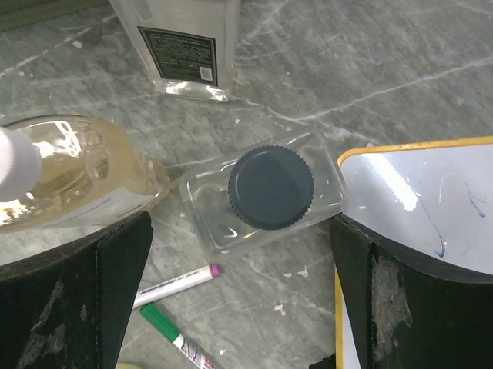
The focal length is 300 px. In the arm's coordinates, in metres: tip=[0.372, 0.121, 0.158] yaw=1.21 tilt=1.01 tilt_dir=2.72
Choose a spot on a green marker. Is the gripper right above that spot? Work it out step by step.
Green marker: pixel (149, 311)
Where the gripper would land: (246, 216)
Error right in the picture ≈ -0.077 m
Error up in the picture ≈ -0.085 m
Picture right, in the arm's axes = (cos(yaw), sin(yaw)) = (cos(1.21), sin(1.21)) = (0.353, 0.936)
Picture up, in the arm's axes = (-sin(yaw), cos(yaw)) = (-0.936, 0.353)
Move = error right * picture right + error up * picture up = -0.077 * (0.353, 0.936) + (-0.085) * (-0.936, 0.353) = (0.052, -0.102) m
New position = tip + move = (0.372, 0.121) + (0.052, -0.102) = (0.424, 0.019) m
Length of the move = sqrt(0.052^2 + (-0.102)^2) = 0.114 m
Lined up (within 0.02 m)? 0.114 >= 0.02, so no
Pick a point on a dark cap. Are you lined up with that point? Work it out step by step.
Dark cap: pixel (271, 180)
Where the gripper would land: (246, 216)
Error right in the picture ≈ 0.008 m
Error up in the picture ≈ 0.015 m
Picture right, in the arm's axes = (cos(yaw), sin(yaw)) = (cos(1.21), sin(1.21)) = (0.353, 0.936)
Picture up, in the arm's axes = (-sin(yaw), cos(yaw)) = (-0.936, 0.353)
Move = error right * picture right + error up * picture up = 0.008 * (0.353, 0.936) + 0.015 * (-0.936, 0.353) = (-0.011, 0.013) m
New position = tip + move = (0.372, 0.121) + (-0.011, 0.013) = (0.361, 0.134) m
Length of the move = sqrt((-0.011)^2 + 0.013^2) = 0.017 m
Lined up (within 0.02 m)? 0.017 < 0.02, so yes
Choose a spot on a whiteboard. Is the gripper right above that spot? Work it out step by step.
Whiteboard: pixel (424, 195)
Where the gripper would land: (246, 216)
Error right in the picture ≈ 0.152 m
Error up in the picture ≈ 0.018 m
Picture right, in the arm's axes = (cos(yaw), sin(yaw)) = (cos(1.21), sin(1.21)) = (0.353, 0.936)
Picture up, in the arm's axes = (-sin(yaw), cos(yaw)) = (-0.936, 0.353)
Move = error right * picture right + error up * picture up = 0.152 * (0.353, 0.936) + 0.018 * (-0.936, 0.353) = (0.037, 0.149) m
New position = tip + move = (0.372, 0.121) + (0.037, 0.149) = (0.409, 0.270) m
Length of the move = sqrt(0.037^2 + 0.149^2) = 0.154 m
Lined up (within 0.02 m)? 0.154 >= 0.02, so no
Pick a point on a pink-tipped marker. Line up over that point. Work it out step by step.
Pink-tipped marker: pixel (173, 286)
Where the gripper would land: (246, 216)
Error right in the picture ≈ -0.056 m
Error up in the picture ≈ -0.063 m
Picture right, in the arm's axes = (cos(yaw), sin(yaw)) = (cos(1.21), sin(1.21)) = (0.353, 0.936)
Picture up, in the arm's axes = (-sin(yaw), cos(yaw)) = (-0.936, 0.353)
Move = error right * picture right + error up * picture up = -0.056 * (0.353, 0.936) + (-0.063) * (-0.936, 0.353) = (0.039, -0.075) m
New position = tip + move = (0.372, 0.121) + (0.039, -0.075) = (0.411, 0.046) m
Length of the move = sqrt(0.039^2 + (-0.075)^2) = 0.085 m
Lined up to begin with (within 0.02 m)? 0.085 >= 0.02, so no
